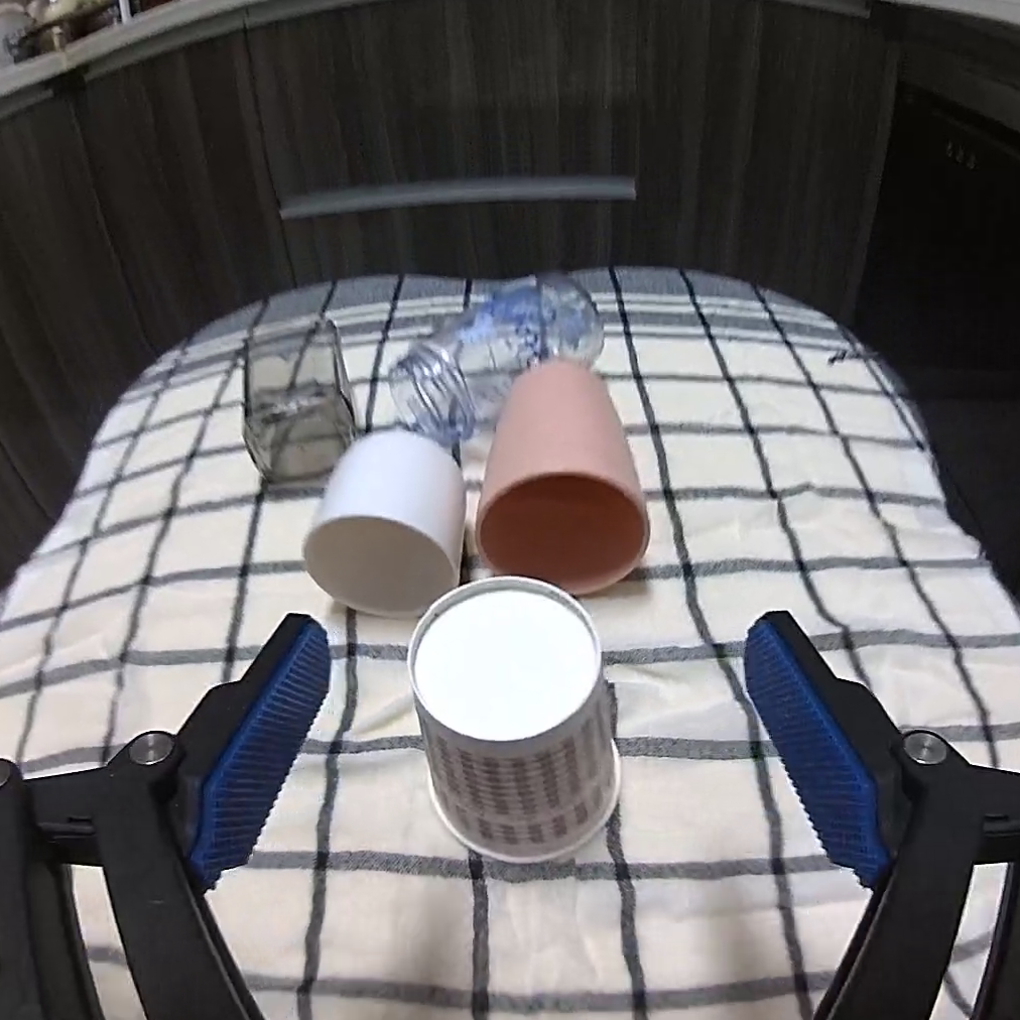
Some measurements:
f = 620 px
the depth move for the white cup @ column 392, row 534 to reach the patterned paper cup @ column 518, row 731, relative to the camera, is closer
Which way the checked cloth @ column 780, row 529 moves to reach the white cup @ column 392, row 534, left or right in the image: left.
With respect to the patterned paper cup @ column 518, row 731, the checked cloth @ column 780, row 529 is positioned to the right in the frame.
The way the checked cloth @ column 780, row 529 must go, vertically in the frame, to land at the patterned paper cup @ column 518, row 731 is down.
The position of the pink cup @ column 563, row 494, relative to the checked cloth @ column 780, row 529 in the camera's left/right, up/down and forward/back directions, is 115mm left, 22mm up and 42mm back.
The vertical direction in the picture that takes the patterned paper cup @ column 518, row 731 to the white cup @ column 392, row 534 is up.
